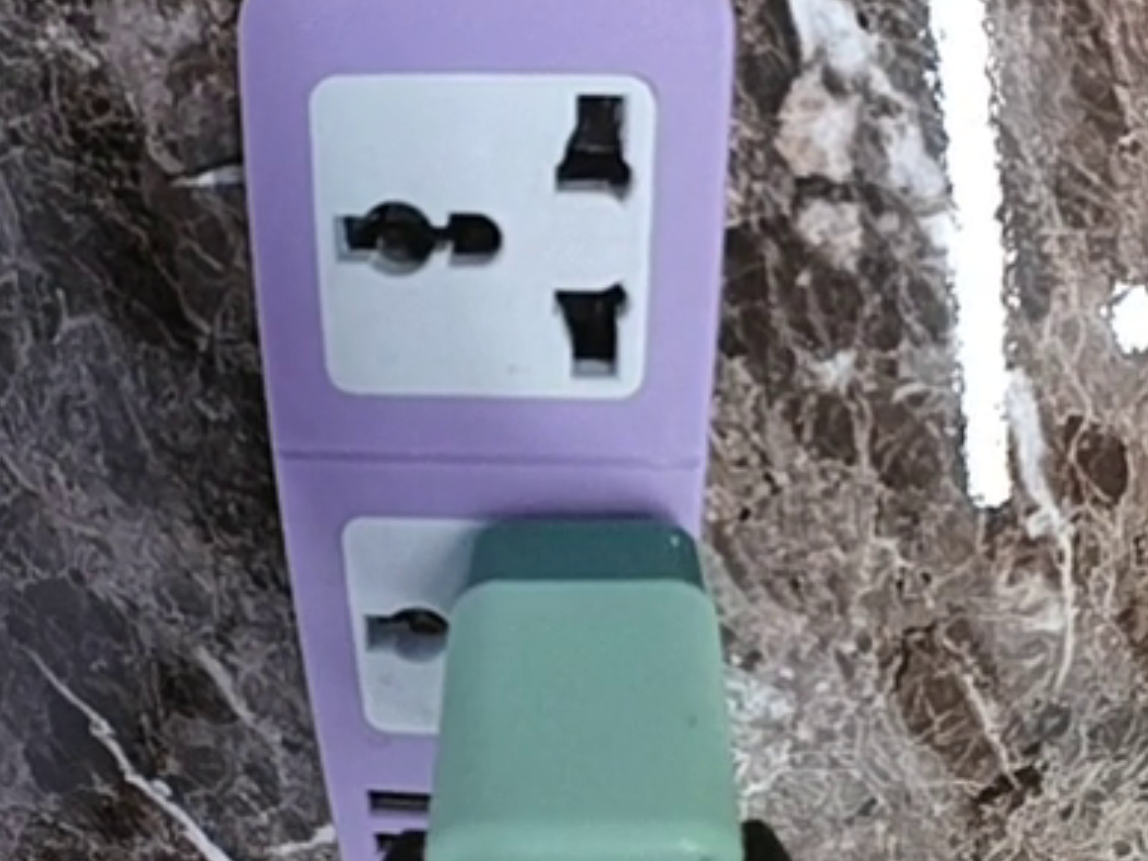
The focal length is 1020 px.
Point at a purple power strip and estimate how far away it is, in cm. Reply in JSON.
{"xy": [431, 1], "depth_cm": 9.1}
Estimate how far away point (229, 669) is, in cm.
16.1
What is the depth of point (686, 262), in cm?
10.2
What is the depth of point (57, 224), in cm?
13.2
